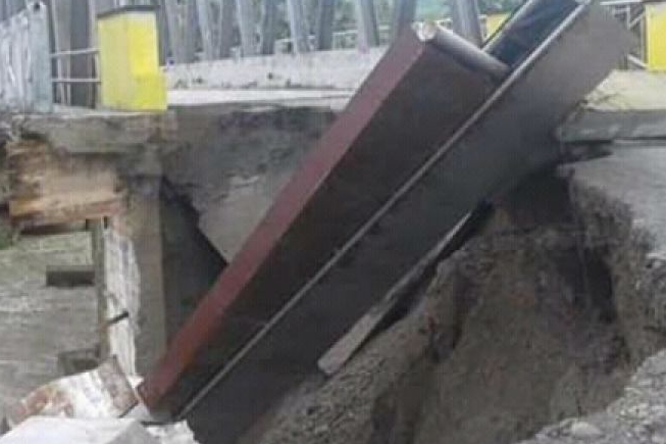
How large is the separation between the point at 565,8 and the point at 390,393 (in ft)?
7.64

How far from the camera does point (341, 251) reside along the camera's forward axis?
5.77 metres

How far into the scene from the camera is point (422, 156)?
5473 mm

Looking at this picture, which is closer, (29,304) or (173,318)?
(173,318)

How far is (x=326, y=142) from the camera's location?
5.53m

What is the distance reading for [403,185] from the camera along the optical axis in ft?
18.2

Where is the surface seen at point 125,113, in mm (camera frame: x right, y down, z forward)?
(-1397, -730, 7658)

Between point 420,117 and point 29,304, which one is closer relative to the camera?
point 420,117

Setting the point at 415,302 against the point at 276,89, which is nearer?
the point at 415,302

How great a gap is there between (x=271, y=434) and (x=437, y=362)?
1063 mm

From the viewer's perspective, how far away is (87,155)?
7500 mm

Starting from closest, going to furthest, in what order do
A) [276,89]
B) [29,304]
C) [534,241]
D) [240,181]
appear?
1. [534,241]
2. [240,181]
3. [276,89]
4. [29,304]

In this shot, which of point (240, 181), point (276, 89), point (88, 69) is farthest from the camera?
point (276, 89)

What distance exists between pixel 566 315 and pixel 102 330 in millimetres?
5094

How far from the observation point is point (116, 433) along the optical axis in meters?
2.58

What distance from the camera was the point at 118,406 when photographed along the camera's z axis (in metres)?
6.59

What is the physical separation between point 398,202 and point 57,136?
2773 millimetres

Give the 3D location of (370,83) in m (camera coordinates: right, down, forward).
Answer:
(0.18, -0.65, 5.30)

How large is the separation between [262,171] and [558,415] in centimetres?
351

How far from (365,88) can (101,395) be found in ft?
8.39

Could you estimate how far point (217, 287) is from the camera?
6088mm

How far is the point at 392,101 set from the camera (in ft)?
17.0

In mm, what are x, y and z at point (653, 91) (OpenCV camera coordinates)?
(2035, -830, 7212)
